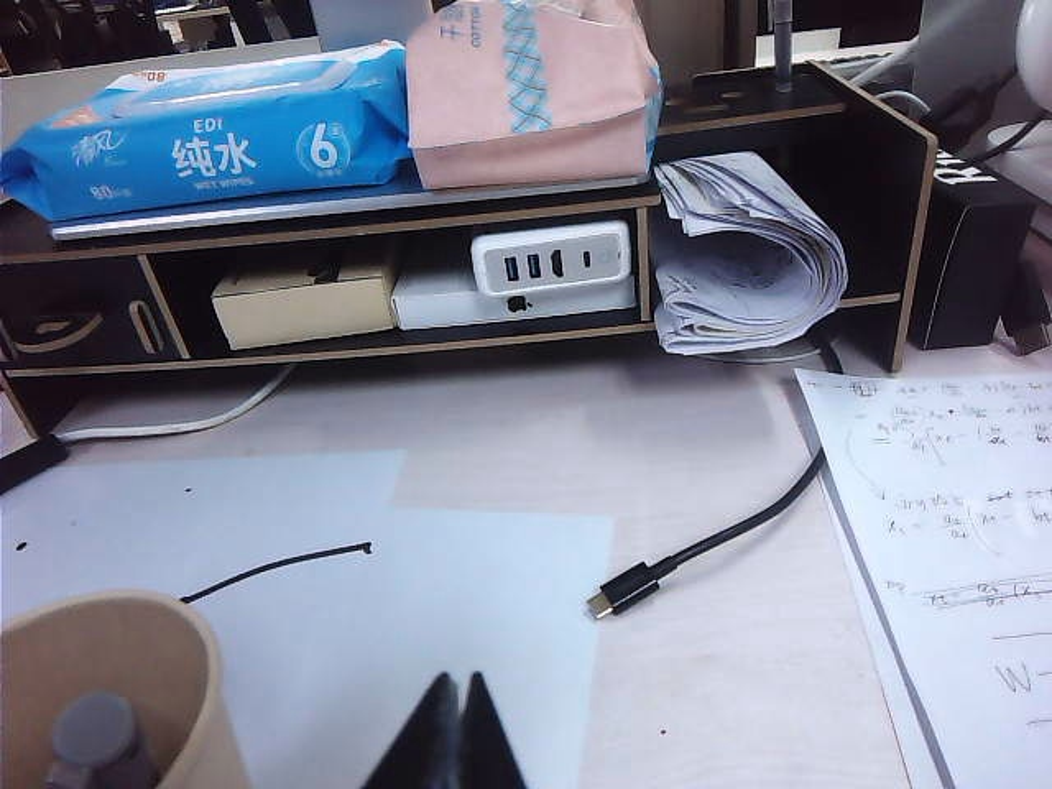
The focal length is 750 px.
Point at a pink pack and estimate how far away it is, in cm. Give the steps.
Pixel: (531, 91)
Opposite edges: (409, 96), (660, 83)
Size in the image = sqrt((660 - 409)^2 + (96 - 83)^2) = 251 px
Actual size ≈ 11.0 cm
Depth = focal length * actual size / size in the image = 750 * 11.0 / 251 = 32.9 cm
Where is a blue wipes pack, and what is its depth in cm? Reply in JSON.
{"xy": [188, 135], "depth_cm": 34.7}
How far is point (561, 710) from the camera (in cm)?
24.7
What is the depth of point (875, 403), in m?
0.367
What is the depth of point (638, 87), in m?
0.319
